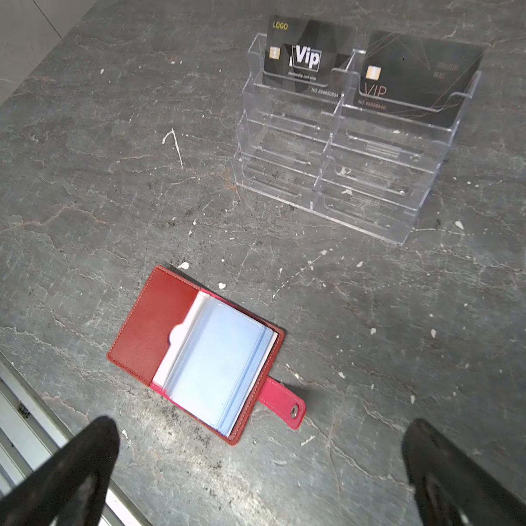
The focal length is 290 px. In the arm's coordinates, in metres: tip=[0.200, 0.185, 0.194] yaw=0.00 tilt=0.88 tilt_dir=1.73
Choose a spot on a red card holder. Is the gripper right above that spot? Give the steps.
Red card holder: pixel (155, 328)
Going straight down, the gripper lands at: (295, 408)
Gap right in the image ~ -0.143 m
Gap up in the image ~ 0.070 m
Image right, in the arm's axes = (cos(yaw), sin(yaw)) = (cos(0.00), sin(0.00)) = (1.000, 0.000)
Image up, in the arm's axes = (-sin(yaw), cos(yaw)) = (0.000, 1.000)
Move = gap right * image right + gap up * image up = -0.143 * (1.000, 0.000) + 0.070 * (0.000, 1.000) = (-0.143, 0.070) m
Target = tip + move = (0.200, 0.185) + (-0.143, 0.070) = (0.057, 0.255) m
Length of the move = sqrt((-0.143)**2 + 0.070**2) = 0.159 m
Lined up (within 0.02 m)? 0.159 >= 0.02, so no
